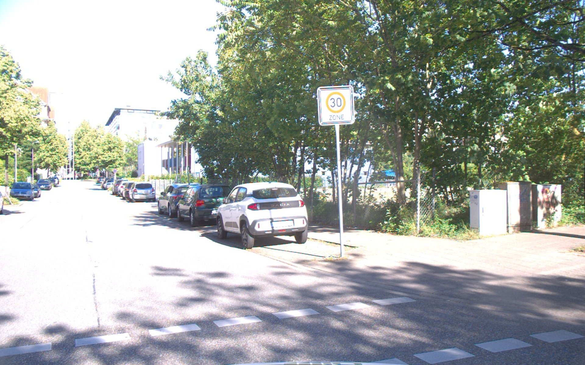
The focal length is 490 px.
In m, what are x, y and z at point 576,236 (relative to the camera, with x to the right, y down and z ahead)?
(5.81, 1.13, 10.25)

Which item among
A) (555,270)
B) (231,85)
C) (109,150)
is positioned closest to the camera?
(555,270)

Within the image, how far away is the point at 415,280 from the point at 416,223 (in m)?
4.82

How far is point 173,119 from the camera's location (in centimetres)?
3082

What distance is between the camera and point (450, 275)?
763cm

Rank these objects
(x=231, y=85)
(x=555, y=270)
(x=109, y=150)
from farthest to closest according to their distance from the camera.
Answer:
(x=109, y=150) → (x=231, y=85) → (x=555, y=270)

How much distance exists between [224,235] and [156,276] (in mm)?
5592

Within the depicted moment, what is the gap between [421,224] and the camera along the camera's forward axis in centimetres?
1206

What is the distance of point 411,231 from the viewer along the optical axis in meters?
12.0

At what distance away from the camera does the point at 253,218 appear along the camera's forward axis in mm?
11297

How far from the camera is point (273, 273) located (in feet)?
26.8

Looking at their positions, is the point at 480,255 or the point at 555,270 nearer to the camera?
the point at 555,270

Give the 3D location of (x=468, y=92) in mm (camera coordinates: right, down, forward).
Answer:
(4904, -2384, 14085)

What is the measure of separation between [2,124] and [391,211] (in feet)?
57.3

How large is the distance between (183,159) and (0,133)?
172 feet

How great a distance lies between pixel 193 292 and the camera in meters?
6.99

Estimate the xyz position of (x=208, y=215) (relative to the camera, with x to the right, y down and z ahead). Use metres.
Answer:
(-3.09, 1.19, 17.21)

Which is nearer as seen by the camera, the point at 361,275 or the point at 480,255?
the point at 361,275

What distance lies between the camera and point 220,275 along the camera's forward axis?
26.7 feet

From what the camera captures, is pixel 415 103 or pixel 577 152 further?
pixel 577 152

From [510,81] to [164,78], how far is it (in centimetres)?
2141

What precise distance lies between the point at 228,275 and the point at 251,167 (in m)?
19.5

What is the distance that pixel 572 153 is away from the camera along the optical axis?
12612 mm
